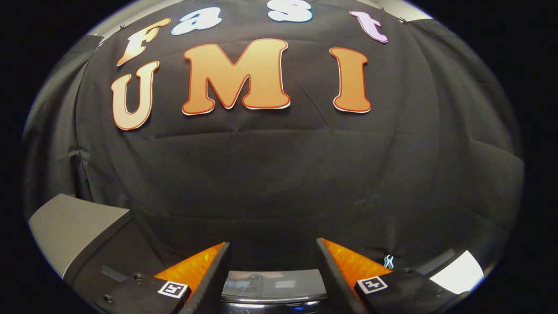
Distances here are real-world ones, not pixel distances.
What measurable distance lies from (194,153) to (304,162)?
0.40 m

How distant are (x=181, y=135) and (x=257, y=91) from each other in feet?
1.06

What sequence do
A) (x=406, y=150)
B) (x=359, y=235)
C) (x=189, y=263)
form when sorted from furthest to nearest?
(x=359, y=235), (x=406, y=150), (x=189, y=263)

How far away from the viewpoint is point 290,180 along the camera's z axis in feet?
2.03

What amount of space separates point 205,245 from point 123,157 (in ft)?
2.09

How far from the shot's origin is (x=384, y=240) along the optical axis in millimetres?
741

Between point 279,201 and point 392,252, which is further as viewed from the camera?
point 392,252

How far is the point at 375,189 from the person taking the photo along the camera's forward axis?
66.4 centimetres

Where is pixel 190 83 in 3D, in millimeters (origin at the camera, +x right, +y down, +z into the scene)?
(-308, -314, 518)

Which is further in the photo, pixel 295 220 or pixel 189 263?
pixel 295 220

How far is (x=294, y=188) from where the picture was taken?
62.6 cm

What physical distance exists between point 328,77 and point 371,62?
25.0 centimetres

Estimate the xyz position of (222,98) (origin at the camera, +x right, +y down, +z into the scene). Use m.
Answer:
(-0.187, -0.229, 0.539)

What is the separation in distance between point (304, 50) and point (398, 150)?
0.59 m

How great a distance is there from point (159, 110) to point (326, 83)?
62.3 cm

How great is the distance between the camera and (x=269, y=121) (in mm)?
569

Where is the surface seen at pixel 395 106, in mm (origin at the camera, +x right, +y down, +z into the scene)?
(489, -258, 587)

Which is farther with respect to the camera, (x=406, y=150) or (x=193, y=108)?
(x=406, y=150)

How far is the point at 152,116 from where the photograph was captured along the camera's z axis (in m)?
0.54

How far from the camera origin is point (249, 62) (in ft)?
1.70

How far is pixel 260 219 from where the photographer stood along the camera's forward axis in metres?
0.65

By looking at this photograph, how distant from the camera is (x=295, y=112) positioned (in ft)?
1.86

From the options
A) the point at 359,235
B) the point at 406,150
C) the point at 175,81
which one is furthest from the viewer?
the point at 359,235
